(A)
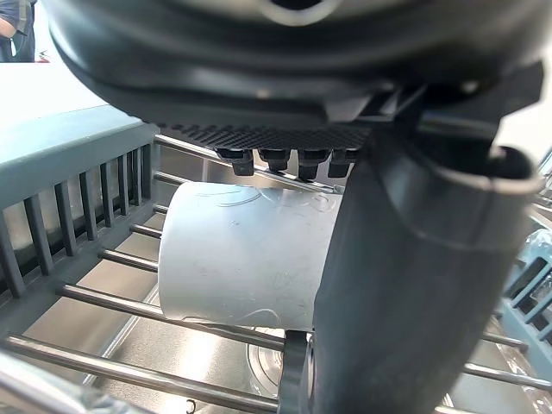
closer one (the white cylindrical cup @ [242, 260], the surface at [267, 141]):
The surface at [267, 141].
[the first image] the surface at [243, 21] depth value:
0.040 metres.
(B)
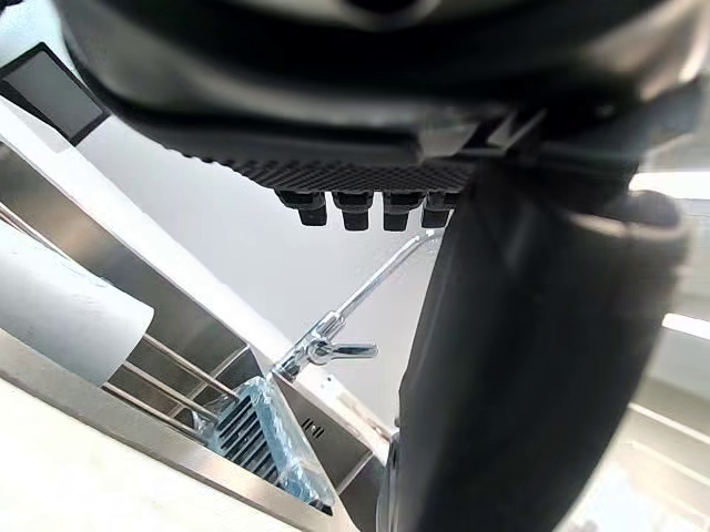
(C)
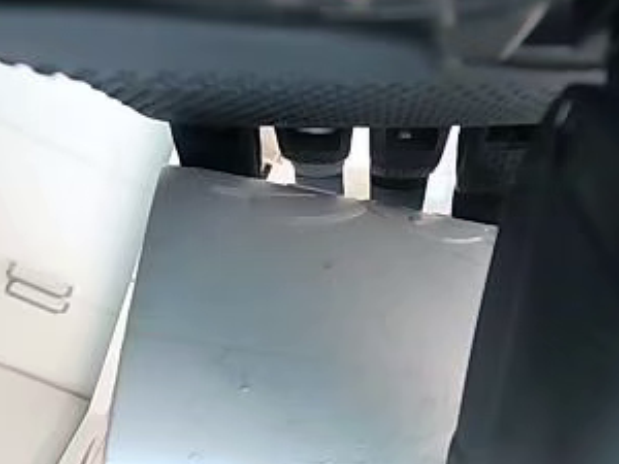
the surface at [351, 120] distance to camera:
0.093 metres.
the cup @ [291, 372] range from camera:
0.103 metres.
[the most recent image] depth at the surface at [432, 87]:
0.072 metres.
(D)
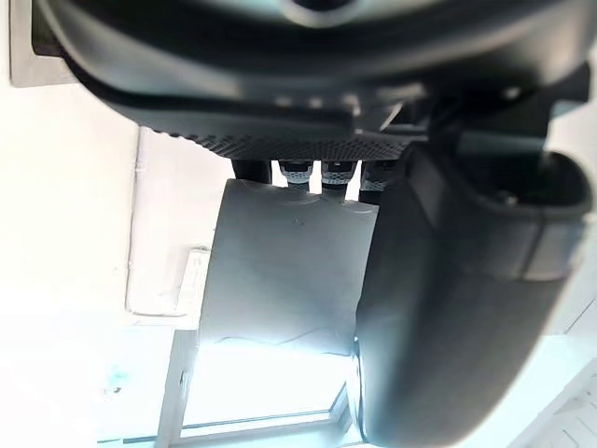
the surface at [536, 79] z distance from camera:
0.046 metres.
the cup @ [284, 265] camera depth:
0.104 metres.
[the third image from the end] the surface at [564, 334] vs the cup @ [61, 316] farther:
The cup @ [61, 316].
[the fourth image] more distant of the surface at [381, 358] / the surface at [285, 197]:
The surface at [285, 197].
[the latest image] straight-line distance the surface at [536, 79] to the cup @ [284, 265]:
0.083 metres.
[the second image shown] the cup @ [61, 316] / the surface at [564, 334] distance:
0.259 metres.
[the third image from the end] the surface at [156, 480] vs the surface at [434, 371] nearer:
The surface at [434, 371].
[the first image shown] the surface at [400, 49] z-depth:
0.042 metres.
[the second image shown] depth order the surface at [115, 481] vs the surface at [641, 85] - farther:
The surface at [115, 481].
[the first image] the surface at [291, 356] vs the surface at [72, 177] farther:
The surface at [72, 177].
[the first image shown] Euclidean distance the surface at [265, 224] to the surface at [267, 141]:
0.044 metres.
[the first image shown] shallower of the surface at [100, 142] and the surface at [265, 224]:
The surface at [265, 224].
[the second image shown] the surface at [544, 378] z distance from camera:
0.050 metres.
